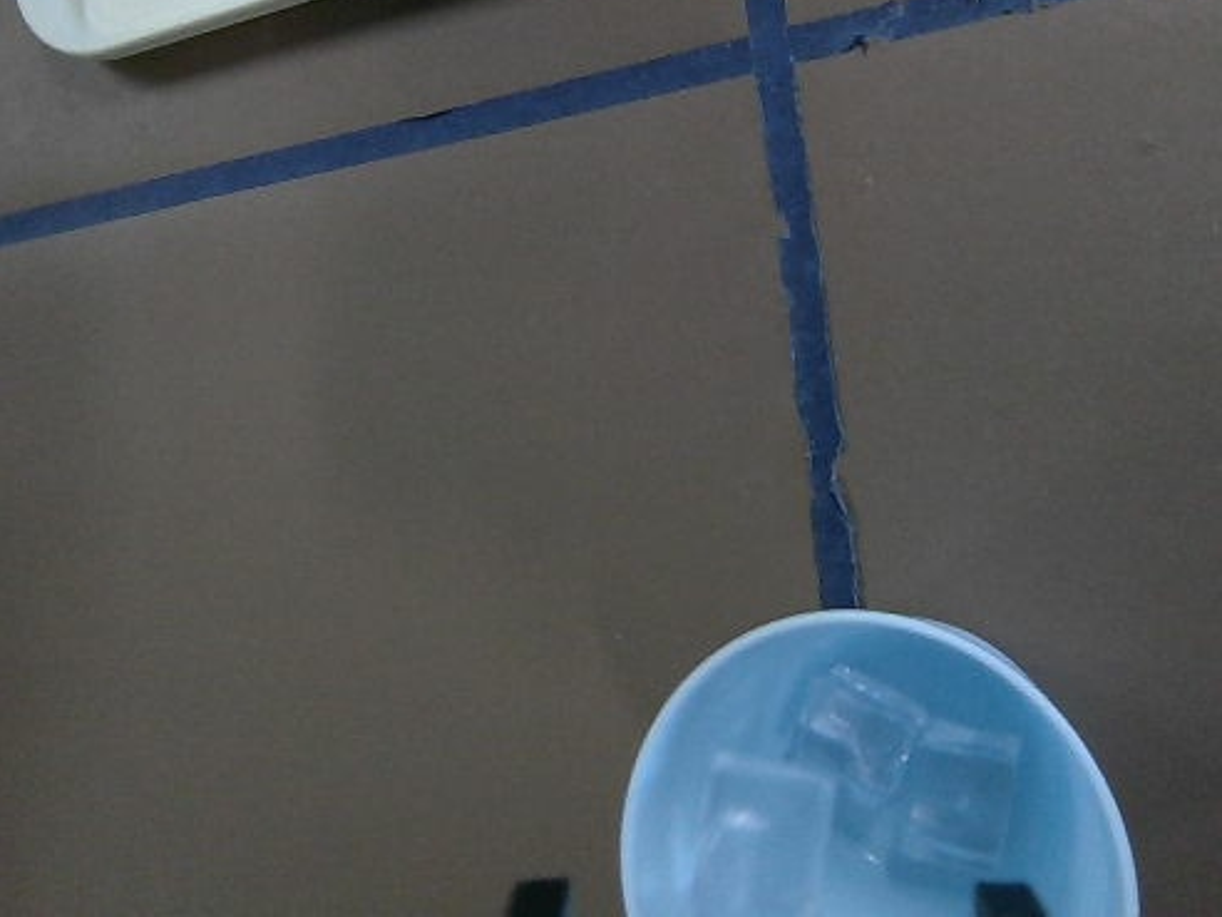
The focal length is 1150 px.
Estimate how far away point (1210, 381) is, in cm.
24.0
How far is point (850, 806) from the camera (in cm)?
23.6
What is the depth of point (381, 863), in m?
0.285
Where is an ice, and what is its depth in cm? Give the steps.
Position in the image: (954, 806)
Opposite edges: (947, 867), (967, 729)
Span in the image = sqrt((967 - 947)^2 + (867 - 729)^2) = 139 px
Physical span ≈ 2.8 cm
Depth = focal length * physical span / span in the image = 1150 * 2.8 / 139 = 23.2 cm
